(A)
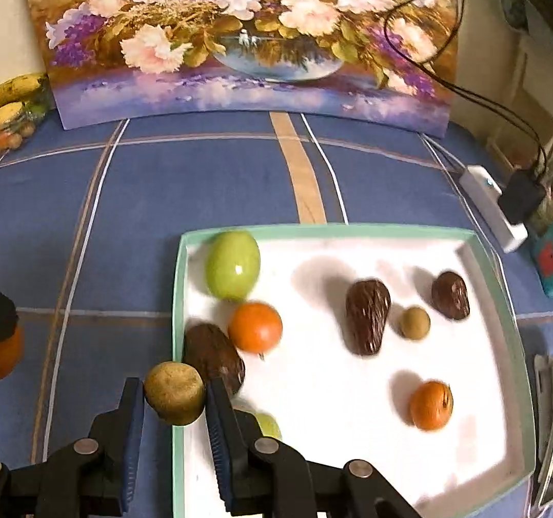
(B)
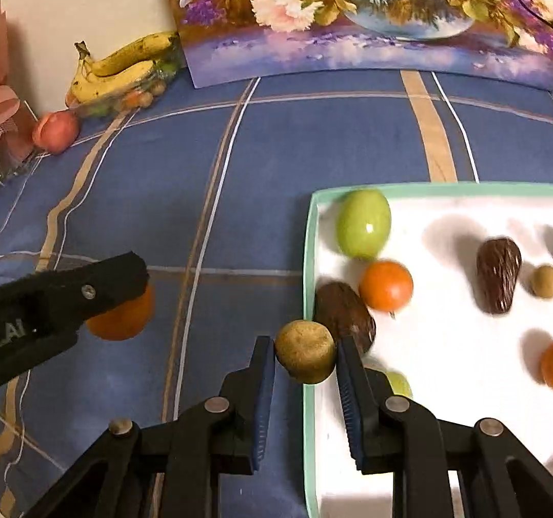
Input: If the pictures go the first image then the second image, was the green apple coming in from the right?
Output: No
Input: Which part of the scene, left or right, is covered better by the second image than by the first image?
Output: Left
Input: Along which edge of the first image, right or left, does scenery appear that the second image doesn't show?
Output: Right
